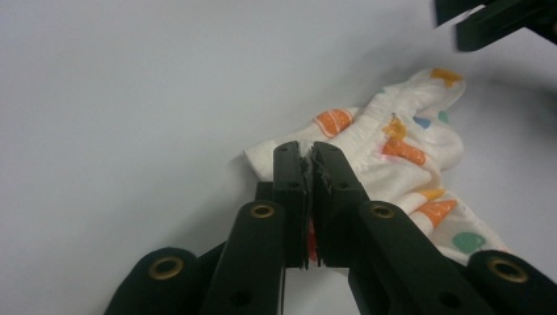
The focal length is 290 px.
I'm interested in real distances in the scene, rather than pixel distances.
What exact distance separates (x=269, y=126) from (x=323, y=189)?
0.12m

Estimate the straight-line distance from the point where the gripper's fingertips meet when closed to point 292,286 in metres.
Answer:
0.07

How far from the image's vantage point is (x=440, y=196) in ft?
0.53

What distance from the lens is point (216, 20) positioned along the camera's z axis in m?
0.25

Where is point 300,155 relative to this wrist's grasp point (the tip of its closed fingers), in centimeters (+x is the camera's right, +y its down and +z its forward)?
(-0.1, -0.3, 0.0)

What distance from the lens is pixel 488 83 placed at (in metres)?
0.30

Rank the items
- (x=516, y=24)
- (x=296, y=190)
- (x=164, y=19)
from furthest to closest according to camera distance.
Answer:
(x=164, y=19) → (x=516, y=24) → (x=296, y=190)

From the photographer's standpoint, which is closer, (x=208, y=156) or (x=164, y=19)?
(x=208, y=156)

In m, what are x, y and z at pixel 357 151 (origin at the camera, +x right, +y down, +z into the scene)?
(0.042, -0.003, 0.153)

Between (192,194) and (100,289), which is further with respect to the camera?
(192,194)

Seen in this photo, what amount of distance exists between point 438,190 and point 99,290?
0.581 ft

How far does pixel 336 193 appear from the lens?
81 millimetres

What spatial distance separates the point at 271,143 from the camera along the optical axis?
0.17 m

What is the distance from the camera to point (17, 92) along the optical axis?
170 mm

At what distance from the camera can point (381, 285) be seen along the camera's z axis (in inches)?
2.42

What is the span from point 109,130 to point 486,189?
0.26 meters

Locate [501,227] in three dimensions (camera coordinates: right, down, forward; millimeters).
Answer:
(154, 48, 195)

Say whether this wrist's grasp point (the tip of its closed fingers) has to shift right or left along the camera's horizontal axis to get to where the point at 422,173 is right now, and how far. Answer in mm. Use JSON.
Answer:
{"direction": "right", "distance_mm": 67}

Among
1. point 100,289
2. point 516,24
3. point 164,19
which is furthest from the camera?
point 164,19

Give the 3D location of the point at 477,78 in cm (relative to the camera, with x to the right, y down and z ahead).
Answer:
(21.1, -8.5, 30.0)

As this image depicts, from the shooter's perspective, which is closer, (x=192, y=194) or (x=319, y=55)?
(x=192, y=194)

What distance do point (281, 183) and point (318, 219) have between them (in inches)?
0.67

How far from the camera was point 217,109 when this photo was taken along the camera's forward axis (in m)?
0.20

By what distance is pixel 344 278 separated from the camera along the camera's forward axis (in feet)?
0.49

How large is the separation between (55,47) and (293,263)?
8.76 inches

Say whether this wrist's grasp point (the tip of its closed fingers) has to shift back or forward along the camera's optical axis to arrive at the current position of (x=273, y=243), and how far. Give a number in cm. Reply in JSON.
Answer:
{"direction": "back", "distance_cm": 4.8}

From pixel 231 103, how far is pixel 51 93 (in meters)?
0.11
